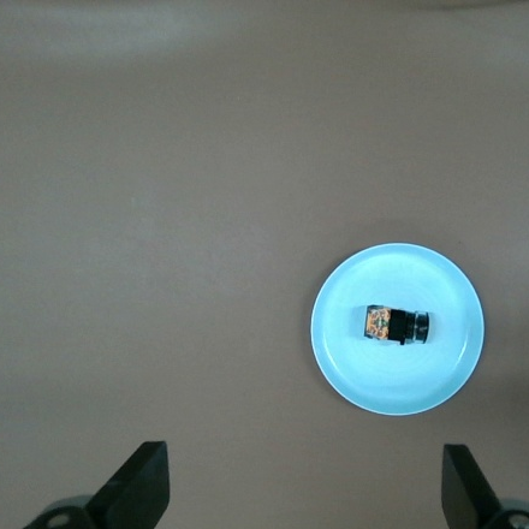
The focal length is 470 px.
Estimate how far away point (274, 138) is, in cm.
52.1
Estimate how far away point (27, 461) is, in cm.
53.0
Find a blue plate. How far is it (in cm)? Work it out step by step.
Location: (391, 378)
Opposite edges: (336, 389), (458, 268)
Apparent size = √((458 - 336)² + (389 - 268)²) = 172 px
Physical size ≈ 18.6 cm
Distance from the camera = focal length · physical size / apparent size = 470 · 18.6 / 172 = 50.8 cm
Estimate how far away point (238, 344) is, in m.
0.525
